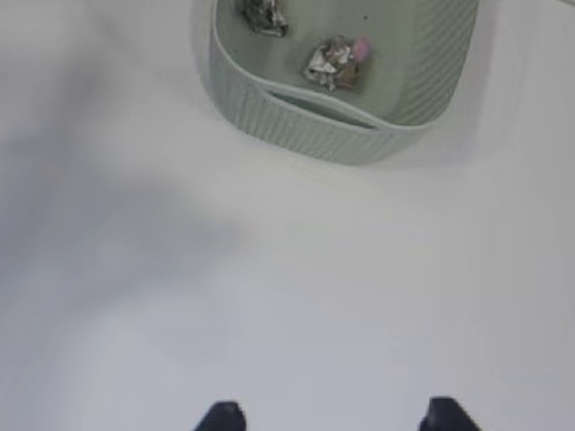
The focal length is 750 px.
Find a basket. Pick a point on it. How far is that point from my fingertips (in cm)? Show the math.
Where the fingertips would meet: at (330, 421), depth: about 12.1 cm
Basket: at (305, 123), depth: about 44.4 cm
Ahead = object depth - fingertip depth = 44.4 - 12.1 = 32.3 cm
Right of the fingertips: about -1.8 cm
Down from the fingertips: about -10.8 cm
Total distance = sqrt(ahead^2 + right^2 + down^2) = sqrt(32.3^2 + (-1.8)^2 + (-10.8)^2) = 34.1 cm
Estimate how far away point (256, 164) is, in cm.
49.7
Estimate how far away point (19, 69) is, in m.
0.473
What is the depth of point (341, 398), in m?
0.468
